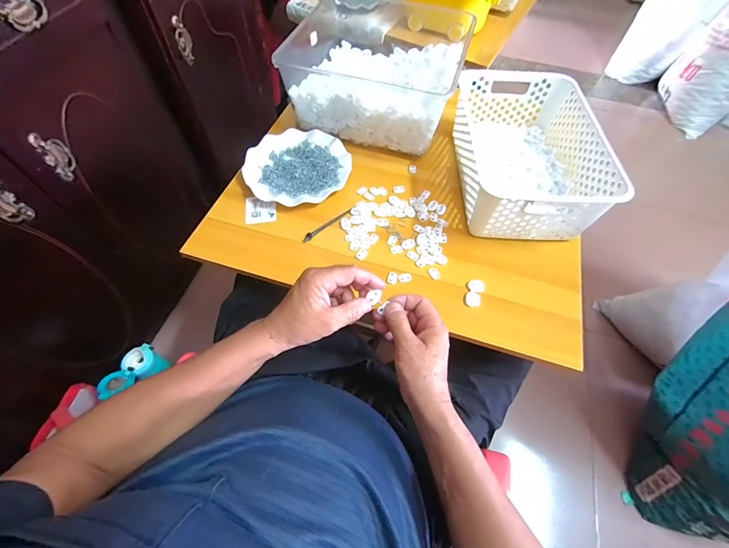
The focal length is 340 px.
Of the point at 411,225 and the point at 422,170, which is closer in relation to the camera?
the point at 411,225

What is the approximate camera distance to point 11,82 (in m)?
0.496

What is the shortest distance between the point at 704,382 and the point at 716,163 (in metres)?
1.260

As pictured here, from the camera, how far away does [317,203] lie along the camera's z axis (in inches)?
22.43

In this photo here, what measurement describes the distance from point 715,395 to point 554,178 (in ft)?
1.687

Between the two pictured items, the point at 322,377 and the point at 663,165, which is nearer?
the point at 322,377

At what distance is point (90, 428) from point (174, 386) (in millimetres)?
77

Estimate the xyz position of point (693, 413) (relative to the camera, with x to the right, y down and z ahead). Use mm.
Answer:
(647, 274, 670)

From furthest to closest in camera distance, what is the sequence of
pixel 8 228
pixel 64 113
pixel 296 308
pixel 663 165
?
1. pixel 663 165
2. pixel 64 113
3. pixel 8 228
4. pixel 296 308

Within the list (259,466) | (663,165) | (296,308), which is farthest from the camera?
(663,165)

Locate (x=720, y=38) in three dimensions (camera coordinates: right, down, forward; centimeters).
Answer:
(139.9, -92.3, 133.6)

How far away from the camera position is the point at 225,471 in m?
0.272

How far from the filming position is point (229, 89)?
0.944 meters

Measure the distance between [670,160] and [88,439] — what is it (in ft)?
6.907

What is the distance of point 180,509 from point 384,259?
38.0 cm

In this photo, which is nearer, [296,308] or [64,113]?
[296,308]

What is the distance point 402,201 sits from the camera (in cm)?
58.6

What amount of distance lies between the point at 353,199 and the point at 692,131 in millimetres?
1777

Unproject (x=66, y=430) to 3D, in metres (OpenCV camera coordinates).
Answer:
(-0.283, 0.149, 0.324)

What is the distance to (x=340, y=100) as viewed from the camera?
58.4cm

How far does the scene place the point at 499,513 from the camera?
311mm

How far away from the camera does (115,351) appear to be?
31.06 inches

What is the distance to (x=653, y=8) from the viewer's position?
1570mm
